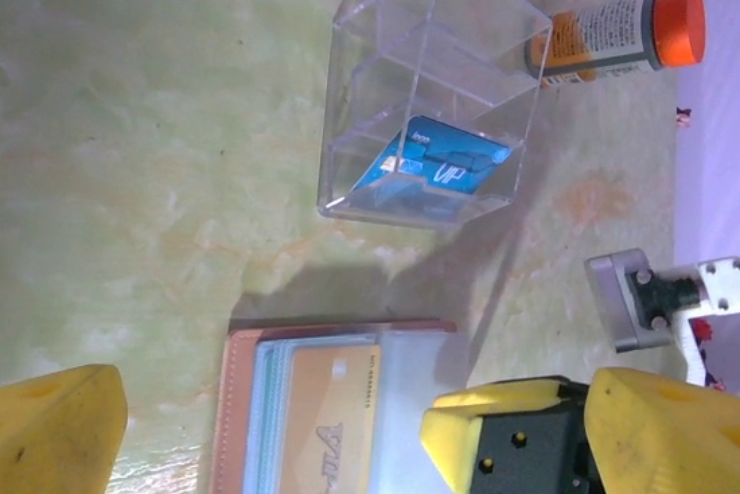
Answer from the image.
Query: If you push the bottle at pixel <654, 30> sideways from its right side, as seen from the camera, does it move toward the gripper or away from the gripper?
Result: toward the gripper
Query: From the camera's view, to catch the bottle at pixel <654, 30> before it topples sideways into the yellow credit card at pixel <335, 380>, put the support on its left or right side?
Result: left
